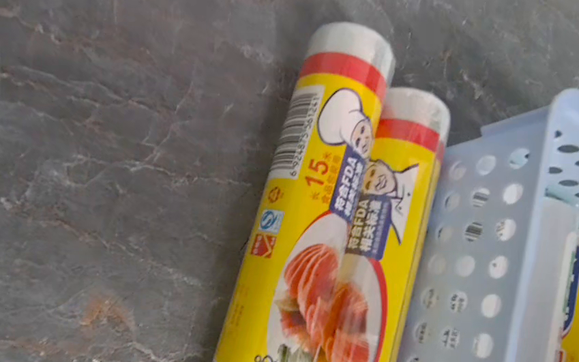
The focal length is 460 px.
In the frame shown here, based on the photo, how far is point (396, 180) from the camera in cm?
20.6

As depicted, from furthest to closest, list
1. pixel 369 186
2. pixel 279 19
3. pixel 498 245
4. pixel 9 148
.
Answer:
pixel 279 19, pixel 369 186, pixel 498 245, pixel 9 148

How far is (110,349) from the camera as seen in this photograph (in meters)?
0.167

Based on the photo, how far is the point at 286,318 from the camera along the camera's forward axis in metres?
0.168

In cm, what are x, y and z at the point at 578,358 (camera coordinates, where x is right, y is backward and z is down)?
(15.8, -26.1, 9.3)

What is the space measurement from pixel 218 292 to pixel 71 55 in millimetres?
107

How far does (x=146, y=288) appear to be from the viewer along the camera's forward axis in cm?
17.7

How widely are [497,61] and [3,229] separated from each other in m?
0.298

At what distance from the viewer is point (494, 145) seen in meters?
0.212

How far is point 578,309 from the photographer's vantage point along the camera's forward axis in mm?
267

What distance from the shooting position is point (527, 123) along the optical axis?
7.91 inches

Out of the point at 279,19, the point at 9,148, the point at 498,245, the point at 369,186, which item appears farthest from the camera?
the point at 279,19

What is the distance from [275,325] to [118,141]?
0.092 m

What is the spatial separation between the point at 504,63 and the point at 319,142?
19.0 cm

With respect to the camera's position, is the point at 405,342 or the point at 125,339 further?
the point at 405,342

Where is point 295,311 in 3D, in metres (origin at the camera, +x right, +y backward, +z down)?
(0.002, -0.170, 0.047)

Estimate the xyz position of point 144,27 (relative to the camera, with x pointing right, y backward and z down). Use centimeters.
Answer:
(-6.1, -19.2, -5.9)

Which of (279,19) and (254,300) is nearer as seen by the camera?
(254,300)

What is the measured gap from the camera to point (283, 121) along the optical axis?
0.223m

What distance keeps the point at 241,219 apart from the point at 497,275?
0.105 metres

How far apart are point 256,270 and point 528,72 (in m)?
0.254

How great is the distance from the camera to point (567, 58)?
361mm

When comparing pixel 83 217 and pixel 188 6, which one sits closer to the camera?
pixel 83 217
